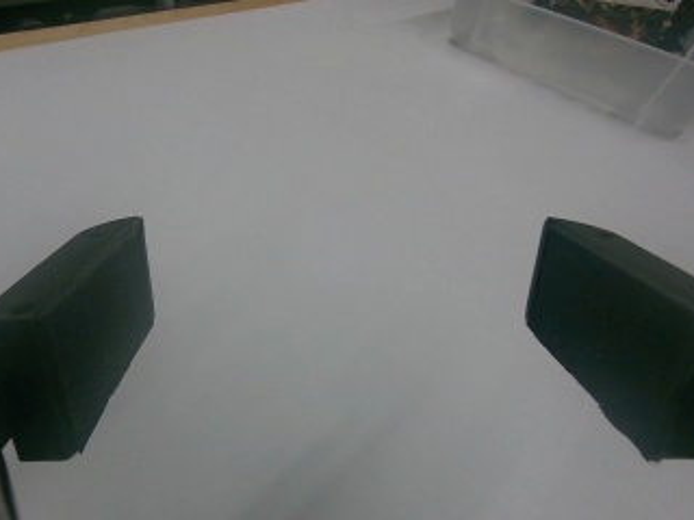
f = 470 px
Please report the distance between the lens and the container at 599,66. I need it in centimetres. The container at 599,66 lies at roughly 38 centimeters from the camera.
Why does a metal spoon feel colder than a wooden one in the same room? Metal conducts heat away from your hand faster than wood does, so it feels colder even at the same temperature.
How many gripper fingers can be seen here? There are two gripper fingers in view.
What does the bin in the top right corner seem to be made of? Translucent plastic
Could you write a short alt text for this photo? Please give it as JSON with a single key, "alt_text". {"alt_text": "Two dark gripper fingers held open above a plain pale surface, with part of a translucent bin at the upper right."}
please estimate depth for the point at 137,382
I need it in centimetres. Looking through the camera, the point at 137,382 is about 15 centimeters away.
